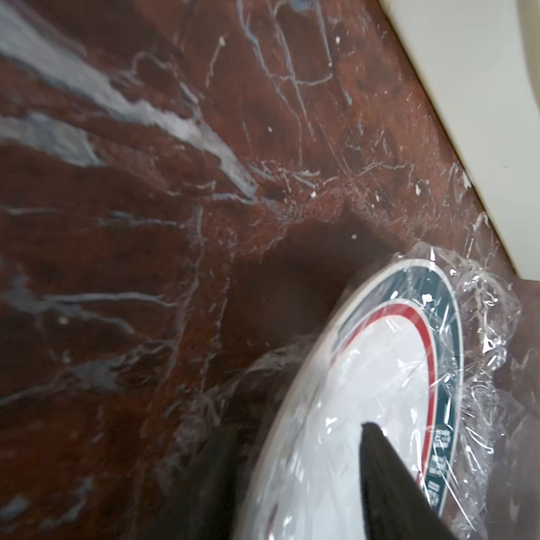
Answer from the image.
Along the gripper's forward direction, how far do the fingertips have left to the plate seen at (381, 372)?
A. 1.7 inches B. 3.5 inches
A.
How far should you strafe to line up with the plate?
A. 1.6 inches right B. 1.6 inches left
A.
